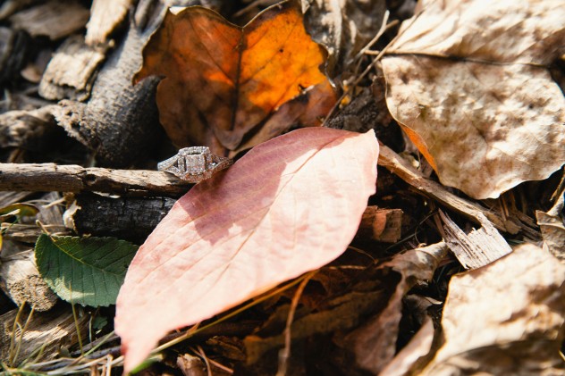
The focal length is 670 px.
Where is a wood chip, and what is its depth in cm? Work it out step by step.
Location: (441, 192)
Endpoints: (380, 156), (514, 233)
Size in the image = sqrt((514 - 380)**2 + (233 - 156)**2) = 155 px
Physical size ~ 4.1 cm
Distance = focal length * physical size / size in the image = 670 * 4.1 / 155 = 17.7 cm
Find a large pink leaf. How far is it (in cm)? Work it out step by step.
Location: (248, 233)
Endpoints: (115, 326), (375, 140)
Size in the image = sqrt((375 - 115)**2 + (326 - 140)**2) = 320 px
Physical size ~ 7.4 cm
Distance = focal length * physical size / size in the image = 670 * 7.4 / 320 = 15.5 cm
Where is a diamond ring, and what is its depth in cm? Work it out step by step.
Location: (194, 163)
Endpoints: (157, 166), (232, 162)
Size in the image = sqrt((232 - 157)**2 + (166 - 162)**2) = 75 px
Physical size ~ 1.9 cm
Distance = focal length * physical size / size in the image = 670 * 1.9 / 75 = 17.0 cm
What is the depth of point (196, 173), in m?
0.171
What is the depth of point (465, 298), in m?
0.154
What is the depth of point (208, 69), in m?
0.191
